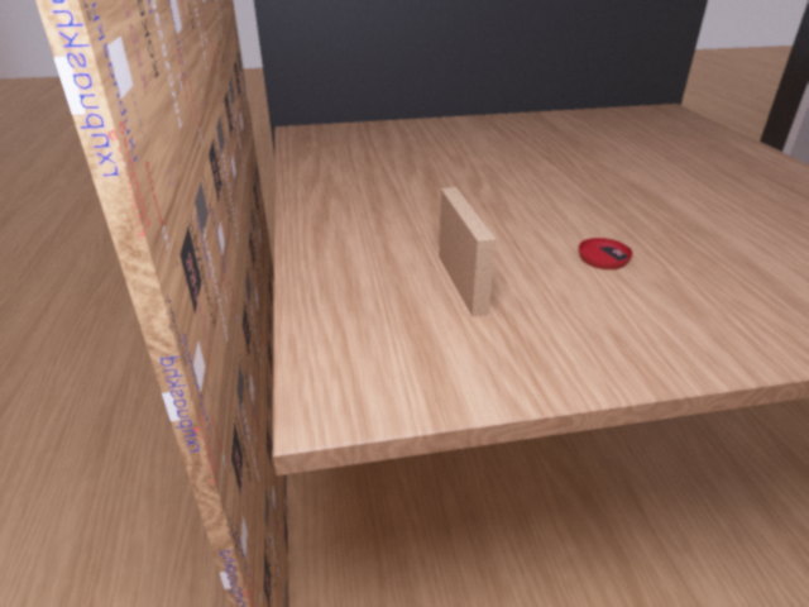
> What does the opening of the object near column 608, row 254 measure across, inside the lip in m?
About 0.07 meters.
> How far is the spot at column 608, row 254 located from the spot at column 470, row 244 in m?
About 0.26 meters.
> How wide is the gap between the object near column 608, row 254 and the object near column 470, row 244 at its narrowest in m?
About 0.17 meters.
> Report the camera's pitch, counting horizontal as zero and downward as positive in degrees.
About 34 deg.
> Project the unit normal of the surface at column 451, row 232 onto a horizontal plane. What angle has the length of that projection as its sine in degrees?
About 90 deg.
